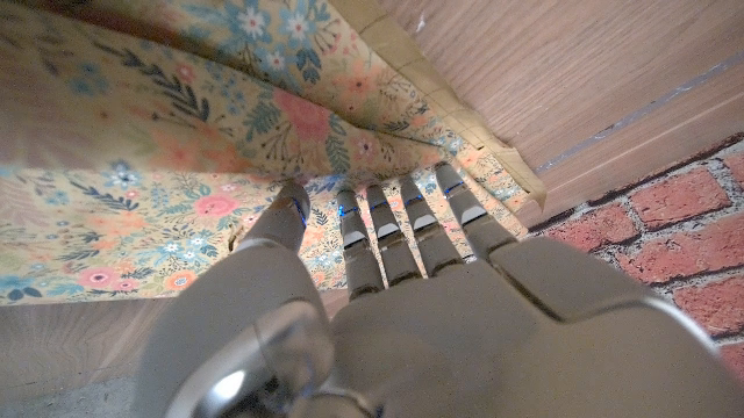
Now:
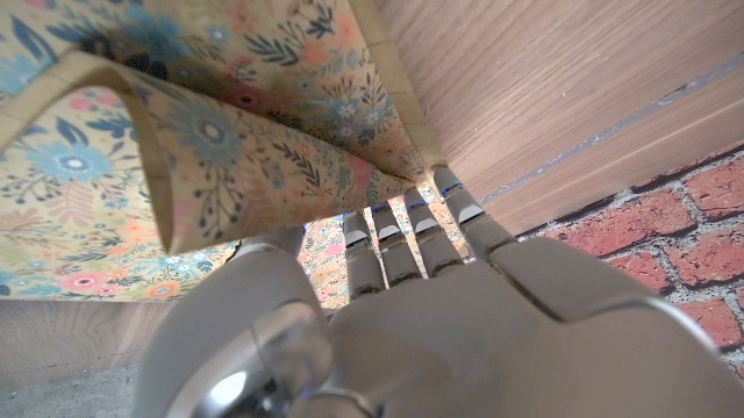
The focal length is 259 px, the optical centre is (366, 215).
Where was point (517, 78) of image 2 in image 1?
[482, 119]
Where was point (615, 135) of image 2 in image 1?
[564, 157]
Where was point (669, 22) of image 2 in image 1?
[589, 82]
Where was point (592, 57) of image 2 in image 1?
[536, 104]
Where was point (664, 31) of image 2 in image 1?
[587, 88]
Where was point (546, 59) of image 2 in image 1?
[503, 106]
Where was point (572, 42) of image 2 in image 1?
[520, 95]
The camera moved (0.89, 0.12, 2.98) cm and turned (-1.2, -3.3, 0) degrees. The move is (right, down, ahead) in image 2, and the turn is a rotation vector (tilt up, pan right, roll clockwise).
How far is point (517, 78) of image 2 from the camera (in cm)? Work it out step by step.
In image 1: (482, 119)
Lens distortion: small, but non-square pixels can throw off triangulation
Depth by eye ~ 11.1 cm
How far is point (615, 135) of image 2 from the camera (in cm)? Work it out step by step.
In image 1: (564, 157)
Lens distortion: small
Corrected for the turn = (564, 157) rotated by (1.2, 3.3, 0) degrees = (590, 148)
Parallax in x = 590 - 615 = -25 px
Pixels from centre = 590 - 366 = 224 px
Depth = (focal length * move right - pixels from centre * move ahead) / parallax = (259 * 0.89 - 224 * 2.98) / (-25) = (230.51 - 667.52) / (-25) = -437.01 / (-25) = 17.5 cm
